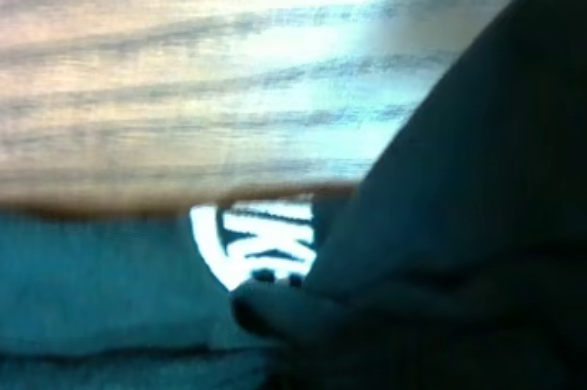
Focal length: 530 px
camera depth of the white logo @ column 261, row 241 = 10.0 cm
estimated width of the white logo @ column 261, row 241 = 1.3 cm
